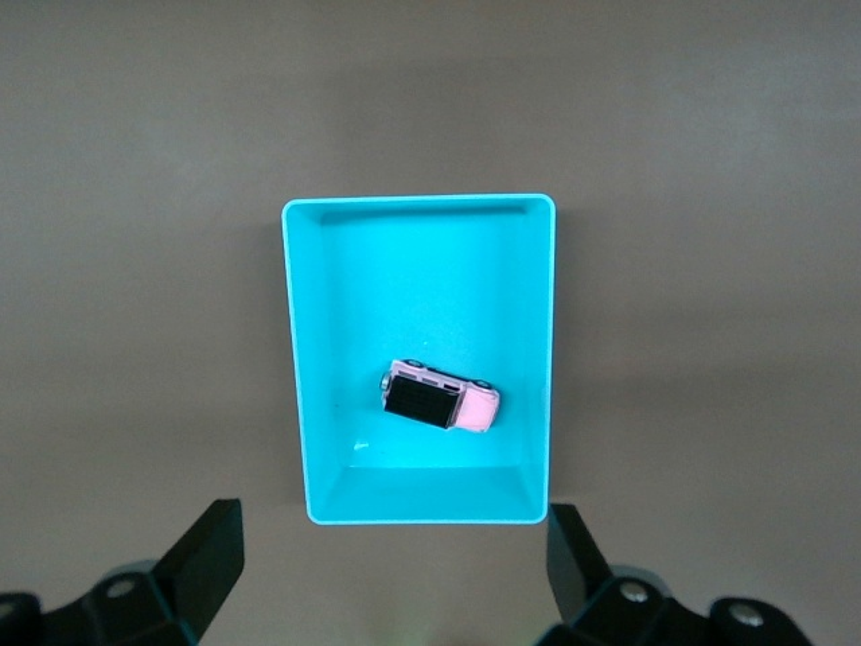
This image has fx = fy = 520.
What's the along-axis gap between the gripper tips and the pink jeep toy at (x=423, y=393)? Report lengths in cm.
37.2 cm in the pointing direction.
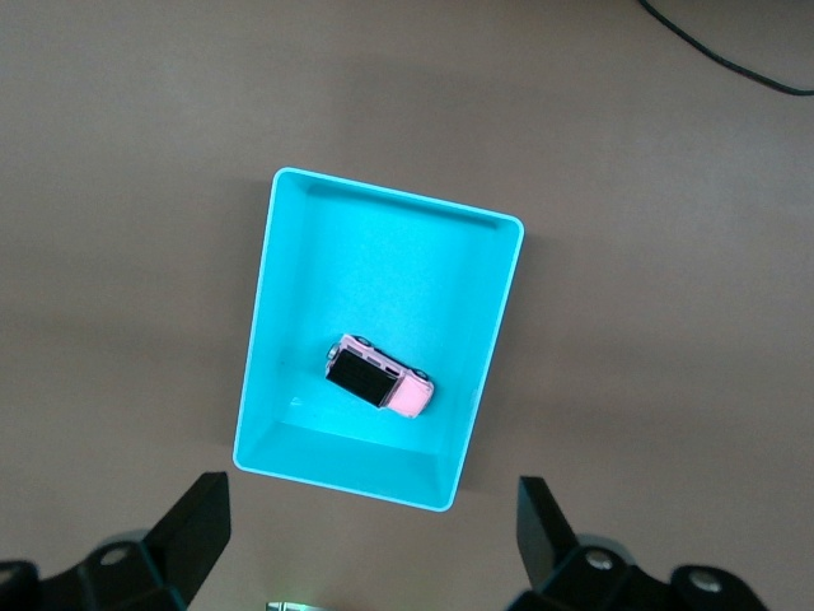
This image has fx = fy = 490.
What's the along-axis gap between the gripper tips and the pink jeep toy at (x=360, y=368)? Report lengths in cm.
37.6 cm in the pointing direction.
